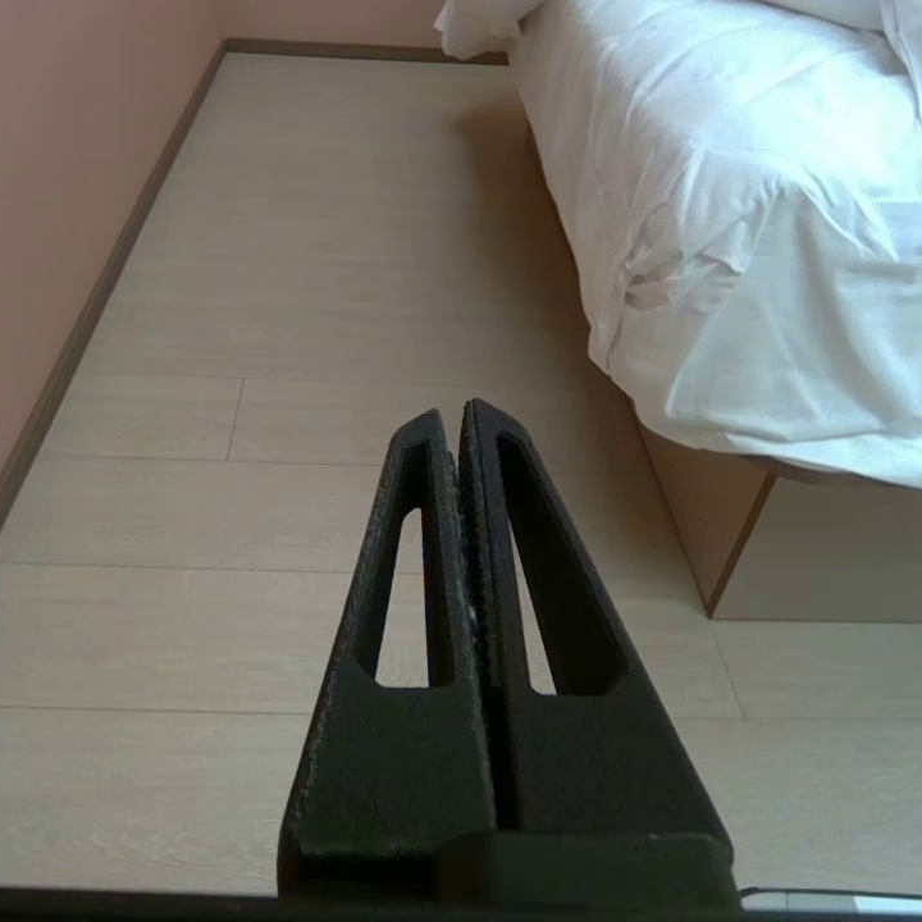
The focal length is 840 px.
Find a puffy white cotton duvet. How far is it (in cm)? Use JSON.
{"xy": [884, 318], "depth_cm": 66.4}
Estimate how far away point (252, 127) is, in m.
2.138
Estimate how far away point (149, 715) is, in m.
0.864
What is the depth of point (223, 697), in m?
0.882
